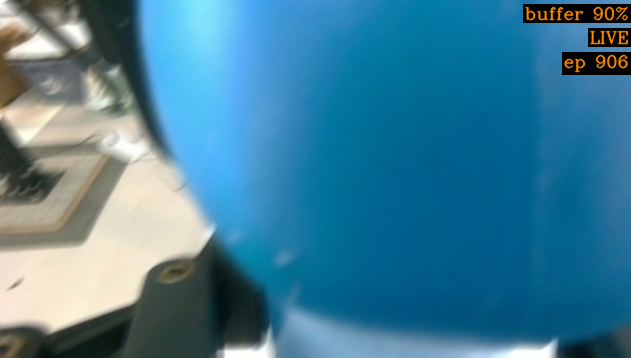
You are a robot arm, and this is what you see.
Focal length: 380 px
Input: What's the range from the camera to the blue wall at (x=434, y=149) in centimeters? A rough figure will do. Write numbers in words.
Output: five centimetres
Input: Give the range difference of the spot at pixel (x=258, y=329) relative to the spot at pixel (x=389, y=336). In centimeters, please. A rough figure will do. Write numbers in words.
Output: three centimetres
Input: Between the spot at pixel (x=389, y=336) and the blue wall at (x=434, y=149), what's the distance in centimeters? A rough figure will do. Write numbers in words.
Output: three centimetres
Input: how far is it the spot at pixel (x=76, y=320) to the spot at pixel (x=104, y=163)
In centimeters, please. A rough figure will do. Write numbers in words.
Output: seventy-five centimetres
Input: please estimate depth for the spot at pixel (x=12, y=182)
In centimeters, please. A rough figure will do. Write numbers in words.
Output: one hundred forty centimetres
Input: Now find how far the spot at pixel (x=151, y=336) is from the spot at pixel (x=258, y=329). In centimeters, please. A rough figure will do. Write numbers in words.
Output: three centimetres
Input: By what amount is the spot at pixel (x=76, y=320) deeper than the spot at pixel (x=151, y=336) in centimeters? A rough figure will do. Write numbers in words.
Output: one hundred two centimetres
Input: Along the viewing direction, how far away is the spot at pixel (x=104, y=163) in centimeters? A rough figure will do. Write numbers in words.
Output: one hundred sixty-four centimetres
